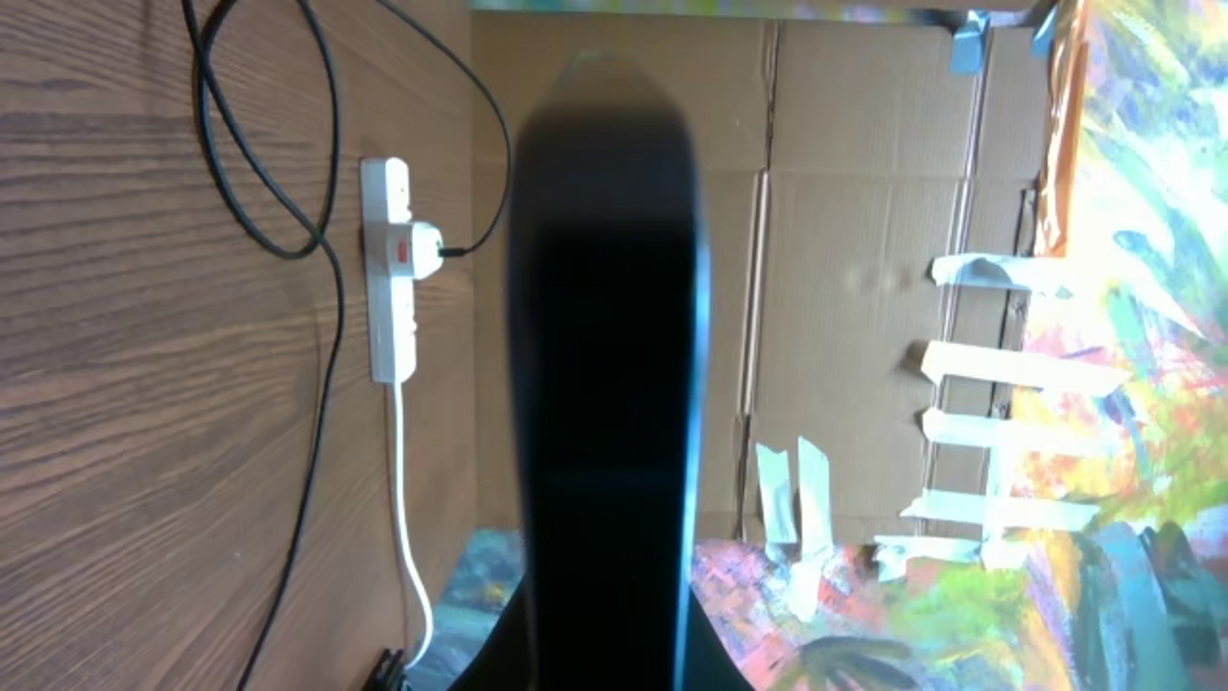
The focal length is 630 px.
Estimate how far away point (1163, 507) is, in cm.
103.1
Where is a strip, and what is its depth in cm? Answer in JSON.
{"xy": [1039, 371], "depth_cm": 98.9}
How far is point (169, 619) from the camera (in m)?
0.327
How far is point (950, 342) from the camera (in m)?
0.982
